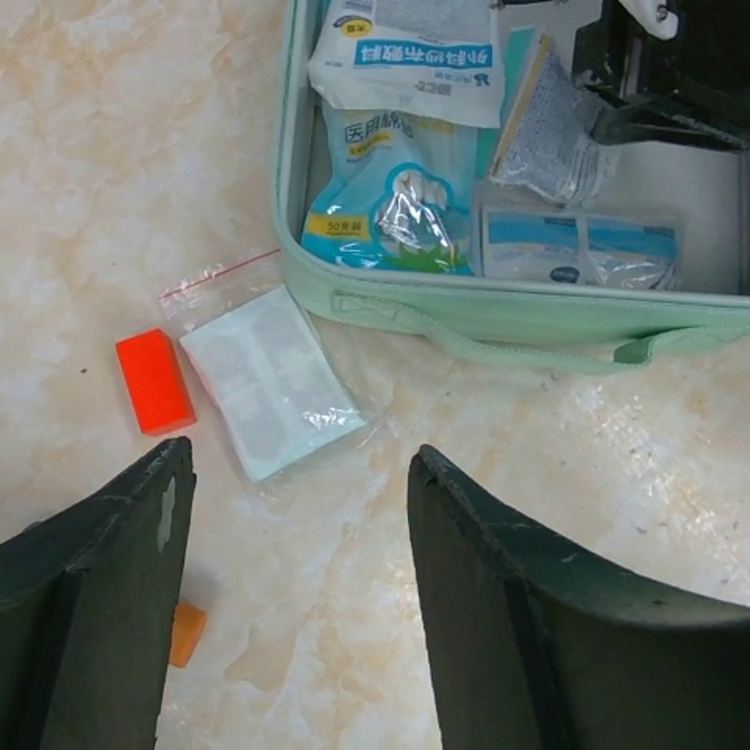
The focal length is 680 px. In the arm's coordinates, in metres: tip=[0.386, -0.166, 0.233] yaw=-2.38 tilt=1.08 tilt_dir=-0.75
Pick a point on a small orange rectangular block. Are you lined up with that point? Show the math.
Small orange rectangular block: at (155, 380)
Where the gripper would land if it went straight down: (335, 496)
Offset right in the picture: about -0.090 m
Offset up in the picture: about 0.057 m
Picture right, in the arm's axes = (cos(yaw), sin(yaw)) = (cos(-2.38), sin(-2.38)) = (-0.724, -0.690)
Picture up, in the arm's axes = (-sin(yaw), cos(yaw)) = (0.690, -0.724)
Move = offset right * picture right + offset up * picture up = -0.090 * (-0.724, -0.690) + 0.057 * (0.690, -0.724) = (0.104, 0.021) m
Goal = tip + move = (0.386, -0.166) + (0.104, 0.021) = (0.490, -0.145) m
Length of the move = sqrt(0.104^2 + 0.021^2) = 0.106 m
Lined up (within 0.02 m)? 0.106 >= 0.02, so no
